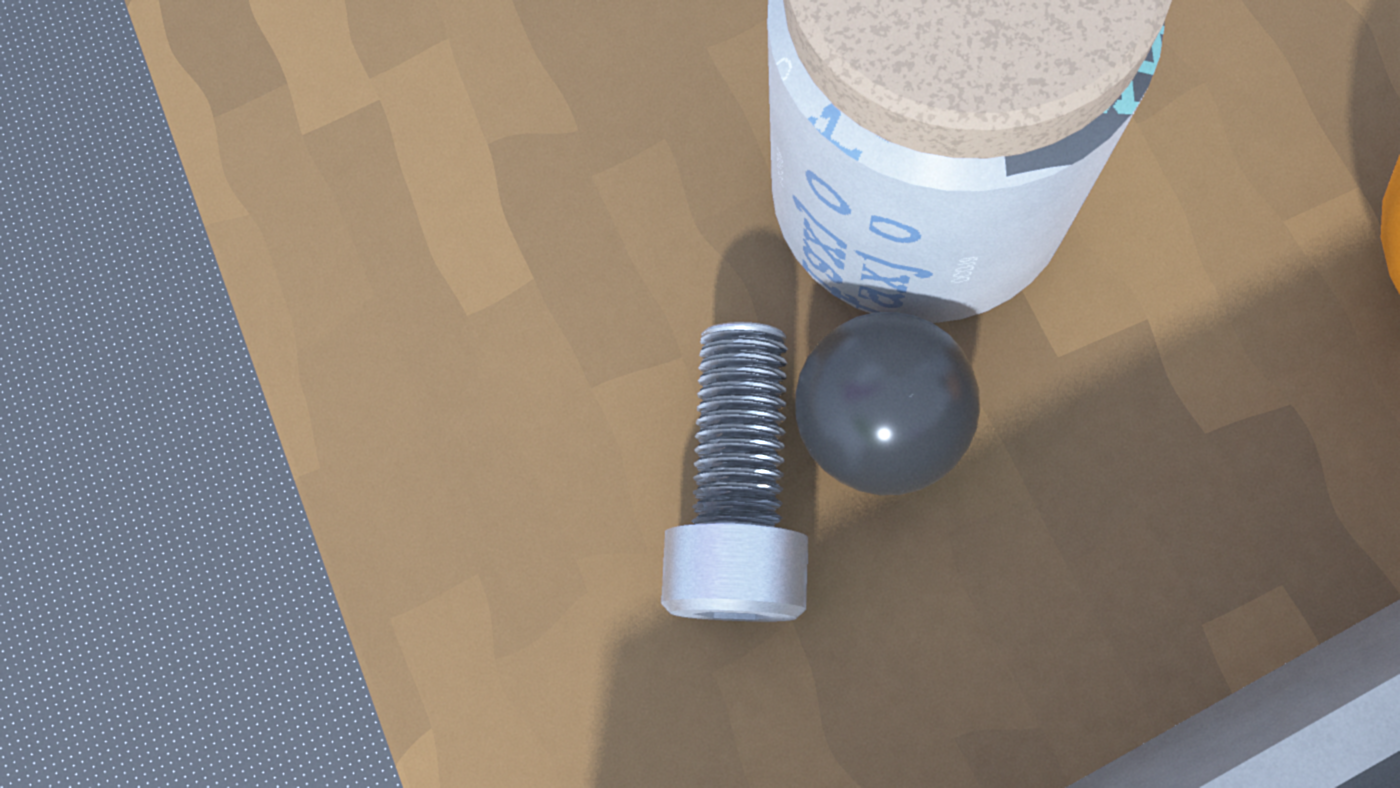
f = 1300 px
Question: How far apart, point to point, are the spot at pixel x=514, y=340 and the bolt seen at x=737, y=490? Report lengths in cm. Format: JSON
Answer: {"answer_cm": 7.2}

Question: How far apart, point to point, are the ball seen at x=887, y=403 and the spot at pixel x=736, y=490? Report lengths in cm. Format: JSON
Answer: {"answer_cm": 3.9}

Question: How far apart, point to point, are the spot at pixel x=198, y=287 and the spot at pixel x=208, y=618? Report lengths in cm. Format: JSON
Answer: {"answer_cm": 32.4}

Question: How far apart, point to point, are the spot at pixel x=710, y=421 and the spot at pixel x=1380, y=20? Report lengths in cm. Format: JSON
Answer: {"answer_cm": 19.5}

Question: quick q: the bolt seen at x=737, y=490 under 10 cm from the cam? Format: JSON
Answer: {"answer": false}

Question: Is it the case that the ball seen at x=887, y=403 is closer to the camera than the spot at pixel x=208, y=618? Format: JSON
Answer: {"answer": true}

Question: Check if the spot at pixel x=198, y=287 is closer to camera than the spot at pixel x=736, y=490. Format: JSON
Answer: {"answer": false}

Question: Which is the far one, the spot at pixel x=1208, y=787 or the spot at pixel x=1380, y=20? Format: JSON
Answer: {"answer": "spot at pixel x=1380, y=20"}

